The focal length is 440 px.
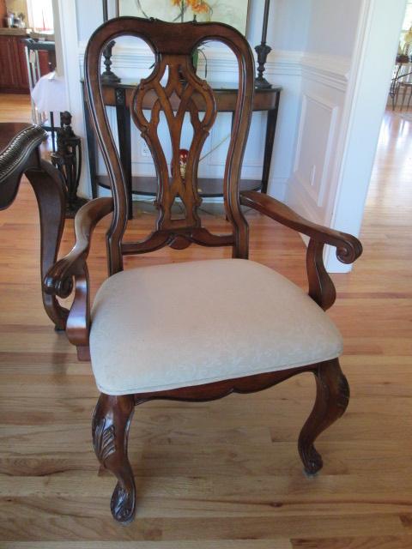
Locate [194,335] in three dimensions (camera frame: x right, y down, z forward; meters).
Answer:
(-0.02, 0.12, 0.85)

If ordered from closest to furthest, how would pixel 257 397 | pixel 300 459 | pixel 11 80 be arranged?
pixel 300 459
pixel 257 397
pixel 11 80

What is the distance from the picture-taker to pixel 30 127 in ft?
3.99

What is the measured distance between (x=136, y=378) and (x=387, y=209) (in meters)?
2.62

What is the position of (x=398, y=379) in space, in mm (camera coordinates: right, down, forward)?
(631, 344, 1454)

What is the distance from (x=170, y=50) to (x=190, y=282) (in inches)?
22.4

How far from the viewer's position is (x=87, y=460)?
3.70 feet

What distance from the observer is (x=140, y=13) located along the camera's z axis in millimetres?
2416

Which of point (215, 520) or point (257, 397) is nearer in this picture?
point (215, 520)

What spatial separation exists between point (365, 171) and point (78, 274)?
1.49m

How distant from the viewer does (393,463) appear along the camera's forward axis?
116 centimetres

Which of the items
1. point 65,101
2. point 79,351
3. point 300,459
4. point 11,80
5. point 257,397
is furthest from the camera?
point 11,80

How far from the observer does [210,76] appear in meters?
2.62

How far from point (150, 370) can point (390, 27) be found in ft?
5.32

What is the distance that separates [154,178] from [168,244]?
1720 millimetres

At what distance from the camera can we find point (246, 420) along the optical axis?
4.18 feet

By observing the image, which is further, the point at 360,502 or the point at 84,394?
the point at 84,394

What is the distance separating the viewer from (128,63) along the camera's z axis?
2.54 m

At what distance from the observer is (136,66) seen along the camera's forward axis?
8.36 feet

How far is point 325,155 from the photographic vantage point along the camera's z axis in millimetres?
2188

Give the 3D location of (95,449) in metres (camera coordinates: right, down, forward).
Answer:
(-0.22, 0.35, 0.88)

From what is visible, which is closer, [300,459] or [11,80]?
[300,459]

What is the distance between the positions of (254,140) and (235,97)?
61cm
